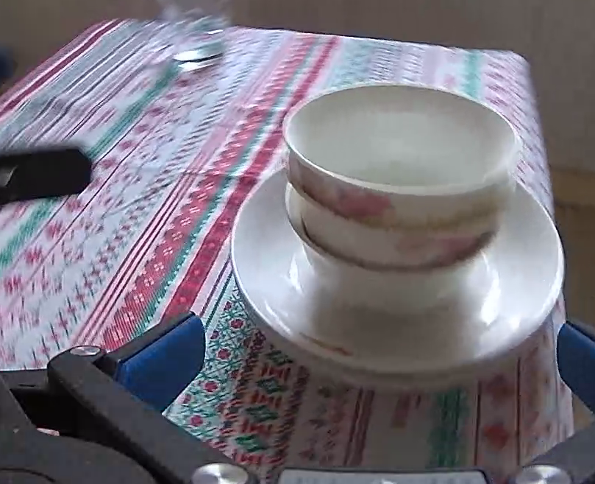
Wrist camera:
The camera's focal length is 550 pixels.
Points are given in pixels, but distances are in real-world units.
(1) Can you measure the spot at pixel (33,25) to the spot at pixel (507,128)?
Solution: 143.9 cm
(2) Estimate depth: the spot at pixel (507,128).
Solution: 24.7 cm
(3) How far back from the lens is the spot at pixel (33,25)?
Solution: 129.2 cm
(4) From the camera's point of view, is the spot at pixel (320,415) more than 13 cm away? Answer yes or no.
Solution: yes
